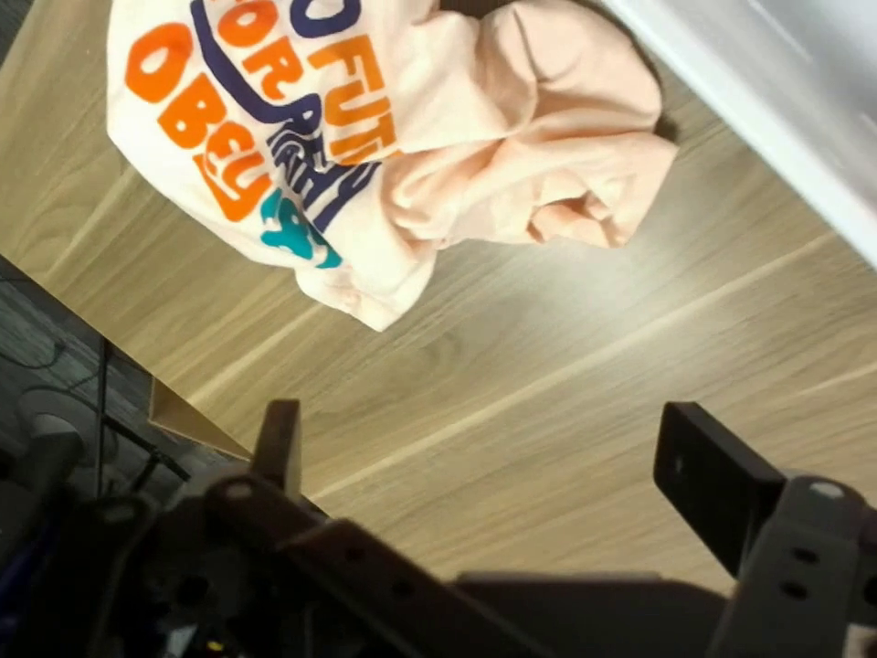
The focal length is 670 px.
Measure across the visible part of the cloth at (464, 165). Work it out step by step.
Real span ≈ 32.2 cm
Endpoints: (133, 165), (670, 165)
Span in the image = 670 − 133 = 537 px
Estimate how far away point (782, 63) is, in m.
0.330
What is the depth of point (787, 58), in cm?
33.3
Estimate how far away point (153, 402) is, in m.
1.473
